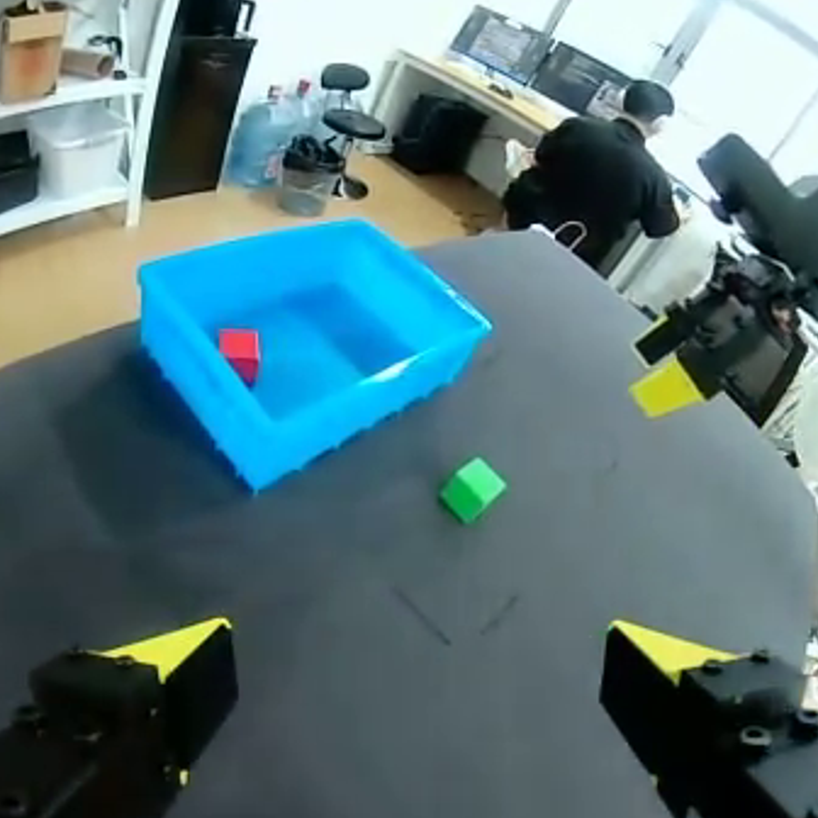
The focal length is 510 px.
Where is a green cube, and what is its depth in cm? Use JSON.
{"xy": [473, 490], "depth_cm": 34.8}
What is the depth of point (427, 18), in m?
2.019
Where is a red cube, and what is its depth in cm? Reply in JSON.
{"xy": [239, 344], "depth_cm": 33.8}
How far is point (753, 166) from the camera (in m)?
0.191
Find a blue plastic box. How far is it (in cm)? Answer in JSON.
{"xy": [363, 332], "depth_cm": 44.8}
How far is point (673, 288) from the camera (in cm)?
266.8
